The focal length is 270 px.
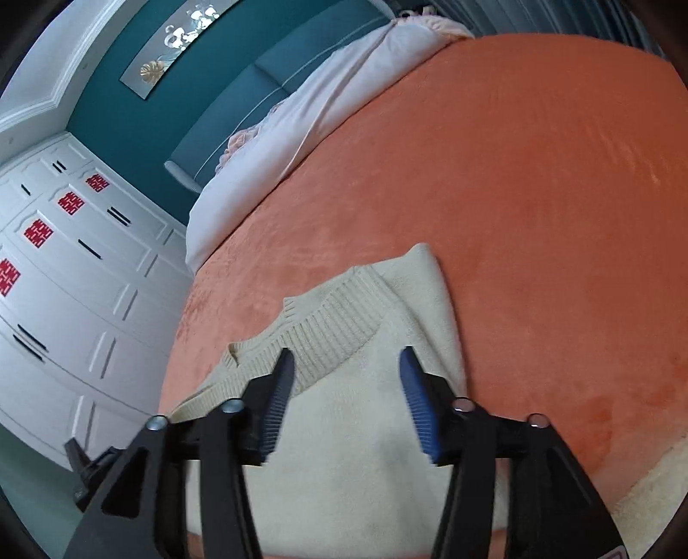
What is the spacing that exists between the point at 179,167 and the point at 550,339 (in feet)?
6.911

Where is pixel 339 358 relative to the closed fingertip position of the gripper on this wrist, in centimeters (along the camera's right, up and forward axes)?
(-0.6, -2.6, 11.0)

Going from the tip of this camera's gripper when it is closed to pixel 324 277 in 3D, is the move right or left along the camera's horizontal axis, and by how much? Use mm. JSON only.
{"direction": "left", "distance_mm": 29}

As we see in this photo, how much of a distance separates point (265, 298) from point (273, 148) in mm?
669

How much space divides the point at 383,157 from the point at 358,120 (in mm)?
412

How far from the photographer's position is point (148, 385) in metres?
1.053

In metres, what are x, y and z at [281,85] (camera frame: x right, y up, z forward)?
(-0.407, 1.306, 1.293)

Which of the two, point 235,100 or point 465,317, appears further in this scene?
point 235,100

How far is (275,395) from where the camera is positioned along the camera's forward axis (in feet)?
0.278

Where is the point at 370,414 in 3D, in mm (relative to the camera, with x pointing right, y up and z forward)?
(19, -93, 183)

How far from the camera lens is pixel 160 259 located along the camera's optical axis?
156.5cm

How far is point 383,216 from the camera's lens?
1.129ft

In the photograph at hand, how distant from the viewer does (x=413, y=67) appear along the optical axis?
772mm

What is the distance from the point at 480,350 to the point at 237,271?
0.629 meters

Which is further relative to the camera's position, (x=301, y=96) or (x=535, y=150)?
(x=301, y=96)

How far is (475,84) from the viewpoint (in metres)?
0.401

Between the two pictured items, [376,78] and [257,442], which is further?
[376,78]

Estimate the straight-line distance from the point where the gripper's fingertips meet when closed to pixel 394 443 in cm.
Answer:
8.1

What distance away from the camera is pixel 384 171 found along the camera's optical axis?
16.45 inches

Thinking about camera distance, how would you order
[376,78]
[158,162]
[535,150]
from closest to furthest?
[535,150], [376,78], [158,162]

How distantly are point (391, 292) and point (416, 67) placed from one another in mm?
1090

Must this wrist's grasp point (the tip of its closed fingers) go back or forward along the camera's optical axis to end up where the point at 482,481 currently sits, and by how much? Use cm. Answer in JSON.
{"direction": "back", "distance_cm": 8.4}

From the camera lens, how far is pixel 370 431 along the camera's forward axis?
17.3cm

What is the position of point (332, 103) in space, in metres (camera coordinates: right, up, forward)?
(-0.046, 0.690, 0.810)

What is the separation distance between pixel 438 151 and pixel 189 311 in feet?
2.877

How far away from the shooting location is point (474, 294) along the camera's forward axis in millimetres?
198

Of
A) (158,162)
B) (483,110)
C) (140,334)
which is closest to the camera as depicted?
(483,110)
